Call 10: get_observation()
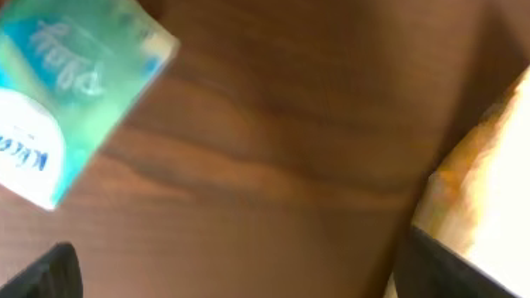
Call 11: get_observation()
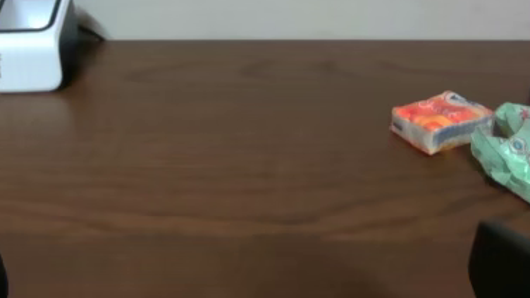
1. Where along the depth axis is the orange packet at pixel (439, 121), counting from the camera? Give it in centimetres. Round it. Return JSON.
{"estimate_cm": 40}
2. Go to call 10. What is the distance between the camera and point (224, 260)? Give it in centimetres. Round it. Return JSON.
{"estimate_cm": 21}
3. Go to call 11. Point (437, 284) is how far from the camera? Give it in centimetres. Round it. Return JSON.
{"estimate_cm": 30}
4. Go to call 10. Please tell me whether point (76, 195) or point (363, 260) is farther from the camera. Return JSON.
{"estimate": "point (363, 260)"}
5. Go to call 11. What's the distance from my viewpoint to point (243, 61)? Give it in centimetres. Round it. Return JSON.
{"estimate_cm": 56}
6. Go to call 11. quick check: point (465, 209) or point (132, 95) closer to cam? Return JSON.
{"estimate": "point (465, 209)"}
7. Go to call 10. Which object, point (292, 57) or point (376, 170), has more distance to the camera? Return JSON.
{"estimate": "point (376, 170)"}
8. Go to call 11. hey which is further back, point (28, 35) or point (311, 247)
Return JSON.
{"estimate": "point (28, 35)"}
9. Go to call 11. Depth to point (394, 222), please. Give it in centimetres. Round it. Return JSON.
{"estimate_cm": 35}
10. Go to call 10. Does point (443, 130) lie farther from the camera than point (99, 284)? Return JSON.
{"estimate": true}
